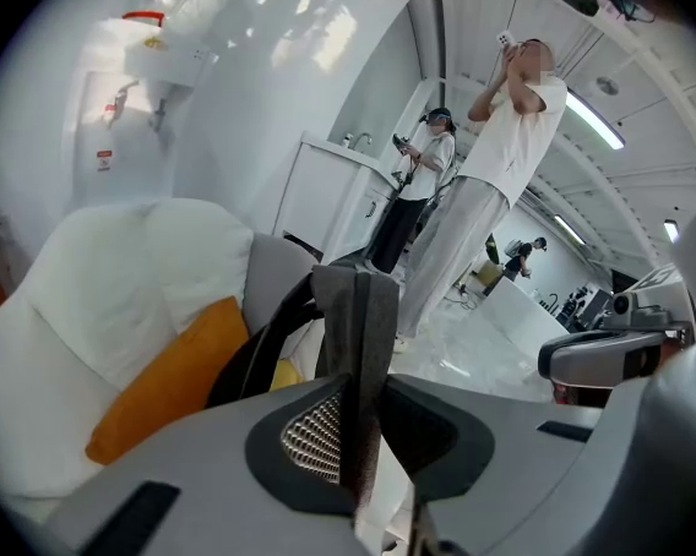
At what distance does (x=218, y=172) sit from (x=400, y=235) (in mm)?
1424

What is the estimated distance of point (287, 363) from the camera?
0.478 m

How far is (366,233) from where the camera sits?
5.108 feet

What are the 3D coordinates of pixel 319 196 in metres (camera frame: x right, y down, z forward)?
(-0.173, -0.482, 1.048)

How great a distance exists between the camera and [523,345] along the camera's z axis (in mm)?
1720

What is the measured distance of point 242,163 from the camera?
2.475 feet

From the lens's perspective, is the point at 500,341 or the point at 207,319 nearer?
the point at 207,319

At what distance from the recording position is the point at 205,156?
1.908 ft

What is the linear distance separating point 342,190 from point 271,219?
0.522m

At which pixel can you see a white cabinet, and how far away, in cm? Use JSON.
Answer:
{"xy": [327, 200], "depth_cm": 103.6}

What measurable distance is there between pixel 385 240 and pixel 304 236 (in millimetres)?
838

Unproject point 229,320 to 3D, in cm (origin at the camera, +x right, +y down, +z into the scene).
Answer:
(-24.3, 8.4, 34.1)

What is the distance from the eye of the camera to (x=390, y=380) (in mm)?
91

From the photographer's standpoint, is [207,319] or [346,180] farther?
[346,180]

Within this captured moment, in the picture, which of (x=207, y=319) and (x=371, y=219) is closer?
(x=207, y=319)

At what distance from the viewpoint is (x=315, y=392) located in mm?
81

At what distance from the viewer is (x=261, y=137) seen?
2.453 ft

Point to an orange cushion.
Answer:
(172,386)

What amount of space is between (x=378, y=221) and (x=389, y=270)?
18.95 inches
